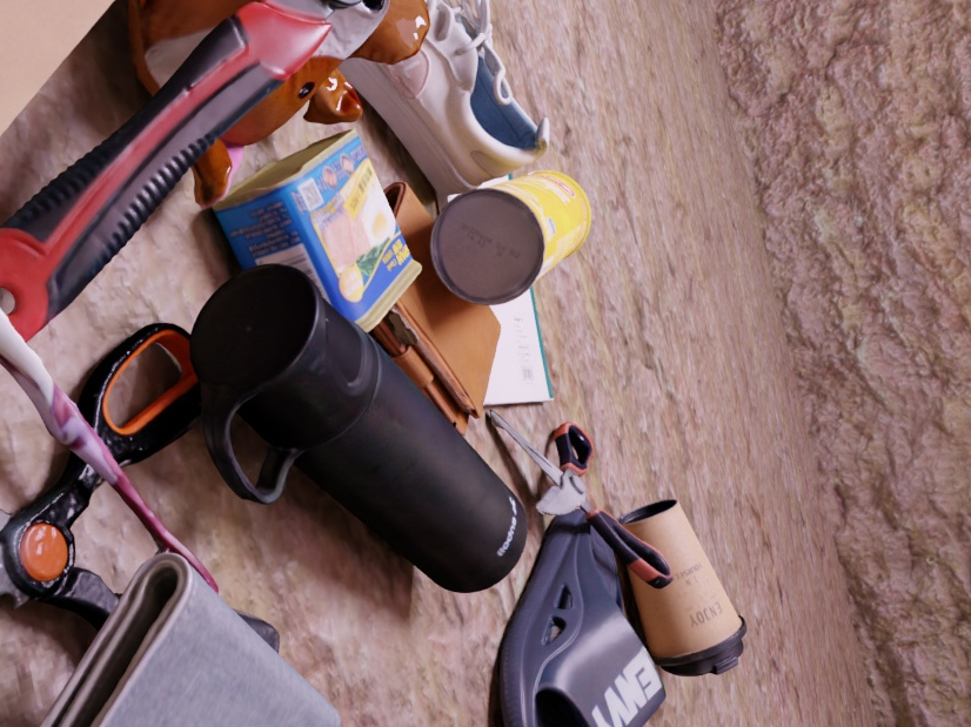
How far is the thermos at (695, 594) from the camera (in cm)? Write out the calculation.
Edge pixels: (631, 511), (721, 674)
Physical span parallel to the image plane ≈ 16.5 cm
Span in pixels = sqrt((721 - 631)^2 + (674 - 511)^2) = 186 px
Focal length ≈ 1080 px
Distance = focal length * physical span / span in pixels = 1080 * 16.5 / 186 = 95.8 cm
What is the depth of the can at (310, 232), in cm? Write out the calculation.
Edge pixels: (287, 156), (370, 331)
Physical span parallel to the image plane ≈ 9.7 cm
Span in pixels = sqrt((370 - 287)^2 + (331 - 156)^2) = 194 px
Distance = focal length * physical span / span in pixels = 1080 * 9.7 / 194 = 54.0 cm
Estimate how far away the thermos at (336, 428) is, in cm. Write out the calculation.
Edge pixels: (217, 288), (491, 587)
Physical span parallel to the image plane ≈ 19.4 cm
Span in pixels = sqrt((491 - 217)^2 + (587 - 288)^2) = 406 px
Distance = focal length * physical span / span in pixels = 1080 * 19.4 / 406 = 51.6 cm
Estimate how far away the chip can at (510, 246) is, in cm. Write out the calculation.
Edge pixels: (430, 236), (587, 235)
Physical span parallel to the image plane ≈ 10.5 cm
Span in pixels = sqrt((587 - 430)^2 + (236 - 235)^2) = 157 px
Distance = focal length * physical span / span in pixels = 1080 * 10.5 / 157 = 72.2 cm
